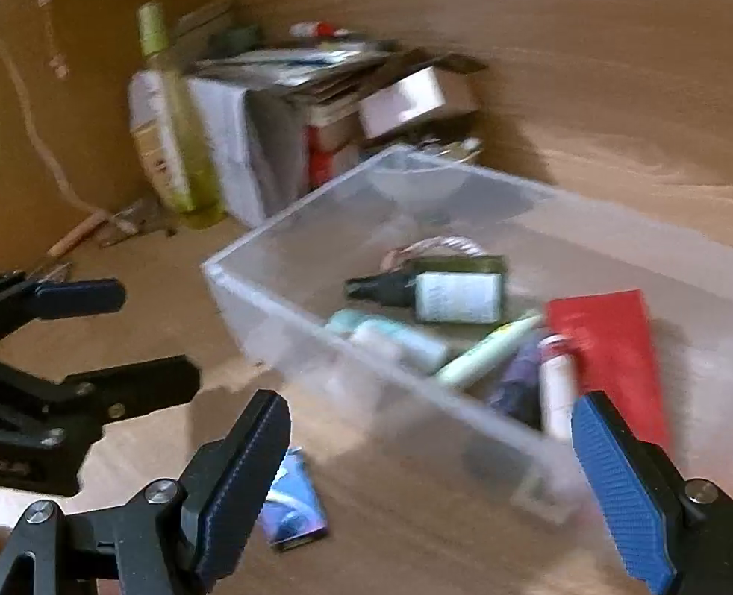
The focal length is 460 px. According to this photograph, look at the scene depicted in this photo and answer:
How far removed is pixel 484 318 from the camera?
0.807 ft

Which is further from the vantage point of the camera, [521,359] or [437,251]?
[437,251]

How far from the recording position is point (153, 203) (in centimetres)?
47.5

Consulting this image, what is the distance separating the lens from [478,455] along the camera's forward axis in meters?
0.163

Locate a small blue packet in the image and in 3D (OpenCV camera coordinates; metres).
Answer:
(290, 502), at (-0.038, 0.096, 0.199)

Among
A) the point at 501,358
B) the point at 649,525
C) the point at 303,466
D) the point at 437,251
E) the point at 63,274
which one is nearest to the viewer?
the point at 649,525

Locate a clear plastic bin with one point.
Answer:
(696,458)

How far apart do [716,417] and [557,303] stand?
115mm

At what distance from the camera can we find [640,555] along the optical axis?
0.062 meters

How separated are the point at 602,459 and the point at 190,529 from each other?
0.083 metres

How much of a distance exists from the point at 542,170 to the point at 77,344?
1.373 feet

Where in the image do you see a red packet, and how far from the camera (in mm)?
[615, 361], 205 mm

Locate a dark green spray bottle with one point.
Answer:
(436,290)

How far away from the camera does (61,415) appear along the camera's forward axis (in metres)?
0.117

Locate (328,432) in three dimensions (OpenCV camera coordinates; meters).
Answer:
(-0.021, 0.071, 0.236)

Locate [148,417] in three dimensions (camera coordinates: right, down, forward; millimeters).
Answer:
(-136, 74, 257)

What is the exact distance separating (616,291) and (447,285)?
0.109m

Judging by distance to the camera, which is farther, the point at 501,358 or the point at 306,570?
the point at 501,358

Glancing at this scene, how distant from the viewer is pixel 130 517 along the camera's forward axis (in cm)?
6.8

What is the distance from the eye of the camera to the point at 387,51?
0.378 m

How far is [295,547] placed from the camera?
188 mm
